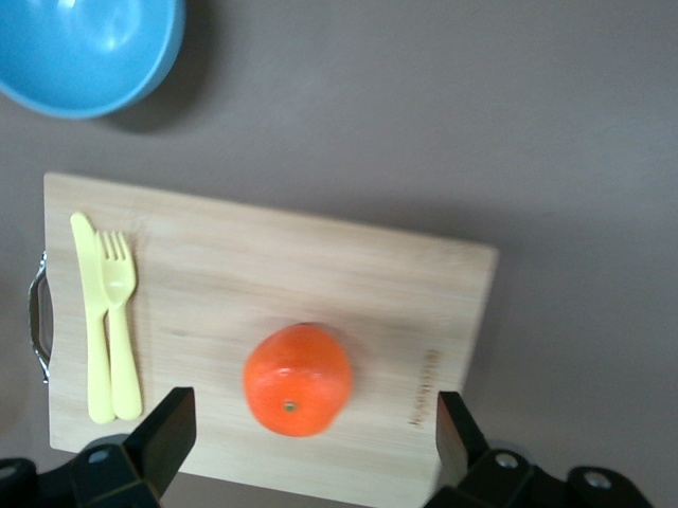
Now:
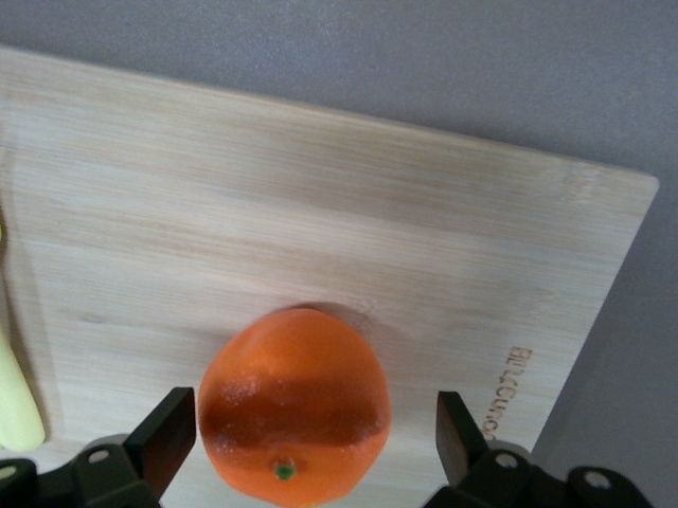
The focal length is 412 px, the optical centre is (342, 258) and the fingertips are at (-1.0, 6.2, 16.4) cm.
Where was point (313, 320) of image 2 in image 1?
[306, 330]
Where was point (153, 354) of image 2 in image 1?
[212, 355]
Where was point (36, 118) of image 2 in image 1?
[163, 222]
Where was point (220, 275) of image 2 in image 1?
[255, 306]
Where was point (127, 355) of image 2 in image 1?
[197, 356]
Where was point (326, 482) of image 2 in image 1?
[313, 416]
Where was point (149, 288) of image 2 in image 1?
[214, 314]
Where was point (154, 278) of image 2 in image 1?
[217, 308]
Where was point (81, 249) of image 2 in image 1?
[177, 291]
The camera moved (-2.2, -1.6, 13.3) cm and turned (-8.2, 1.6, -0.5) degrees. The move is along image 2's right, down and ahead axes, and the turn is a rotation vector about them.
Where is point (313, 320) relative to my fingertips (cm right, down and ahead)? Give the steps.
Match in image 1: (306, 330)
Lens distortion: small
Corrected for the turn = (306, 330) rotated by (8.2, -1.6, 0.5) degrees = (295, 270)
Disparity in y = 270 - 320 = -50 px
Pixels from centre = 270 - 258 = 12 px
Depth = (focal length * move down - pixels from centre * move ahead) / disparity = (412 * (-1.6) - 12 * 13.3) / (-50) = (-659.2 - 159.6) / (-50) = -818.8 / (-50) = 16.4 cm
Right of the camera = (x - centre x) * depth / focal length = (313 - 342) * 16.4 / 412 = -1.2 cm
Down from the camera = (y - centre y) * depth / focal length = (320 - 258) * 16.4 / 412 = 2.5 cm
Offset = (right, down, depth) - fingertips = (-1.2, 2.5, 16.4) - (-1.0, 6.2, 16.4) = (-0.2, -3.7, 0.0) cm
Is that point where the fingertips would close? no
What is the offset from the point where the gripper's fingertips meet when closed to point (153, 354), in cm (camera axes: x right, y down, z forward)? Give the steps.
Match in image 1: (212, 355)
Lens distortion: small
Corrected for the turn = (212, 355) rotated by (8.2, -1.6, 0.5) degrees = (202, 294)
Disparity in y = 294 - 354 = -60 px
Pixels from centre = 294 - 258 = 36 px
Depth = (focal length * move down - pixels from centre * move ahead) / disparity = (412 * (-1.6) - 36 * 13.3) / (-60) = (-659.2 - 478.8) / (-60) = -1138 / (-60) = 19.0 cm
Right of the camera = (x - centre x) * depth / focal length = (153 - 342) * 19.0 / 412 = -8.7 cm
Down from the camera = (y - centre y) * depth / focal length = (354 - 258) * 19.0 / 412 = 4.4 cm
Offset = (right, down, depth) - fingertips = (-8.7, 4.4, 19.0) - (-1.0, 6.2, 16.4) = (-7.7, -1.8, 2.6) cm
Is that point where the fingertips would close? no
